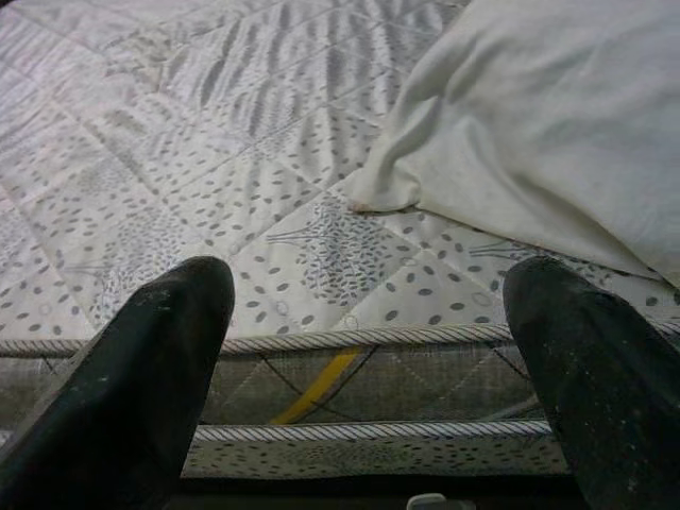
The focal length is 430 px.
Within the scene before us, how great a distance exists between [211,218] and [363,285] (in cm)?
14.4

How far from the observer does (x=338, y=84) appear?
47.1 cm

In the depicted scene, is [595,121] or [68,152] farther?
[68,152]

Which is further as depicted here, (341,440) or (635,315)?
(341,440)

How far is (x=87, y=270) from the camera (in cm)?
32.7

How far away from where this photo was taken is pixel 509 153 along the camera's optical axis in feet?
0.96

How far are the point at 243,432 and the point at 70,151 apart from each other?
0.35 meters

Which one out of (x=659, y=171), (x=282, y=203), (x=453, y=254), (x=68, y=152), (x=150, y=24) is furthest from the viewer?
(x=150, y=24)

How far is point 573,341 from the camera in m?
0.07

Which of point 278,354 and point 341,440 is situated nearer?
point 278,354

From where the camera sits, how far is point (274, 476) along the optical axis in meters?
0.41

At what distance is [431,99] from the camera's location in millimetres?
324

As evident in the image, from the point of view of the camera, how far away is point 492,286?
0.28 metres

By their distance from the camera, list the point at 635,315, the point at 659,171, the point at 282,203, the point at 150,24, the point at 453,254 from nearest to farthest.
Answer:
the point at 635,315
the point at 659,171
the point at 453,254
the point at 282,203
the point at 150,24

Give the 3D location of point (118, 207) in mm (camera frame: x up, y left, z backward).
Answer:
(43, 198, -372)

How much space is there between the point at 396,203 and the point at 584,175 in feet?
0.41

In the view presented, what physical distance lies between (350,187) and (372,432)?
0.621ft

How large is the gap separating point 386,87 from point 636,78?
26.5cm

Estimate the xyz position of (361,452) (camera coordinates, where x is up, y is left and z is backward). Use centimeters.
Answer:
(-15.4, -1.3, -34.0)

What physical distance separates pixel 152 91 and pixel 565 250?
47.8 centimetres

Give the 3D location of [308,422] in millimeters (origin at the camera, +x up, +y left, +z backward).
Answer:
(-112, 25, -291)

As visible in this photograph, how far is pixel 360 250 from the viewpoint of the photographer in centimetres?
31.1

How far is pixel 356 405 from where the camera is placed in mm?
281
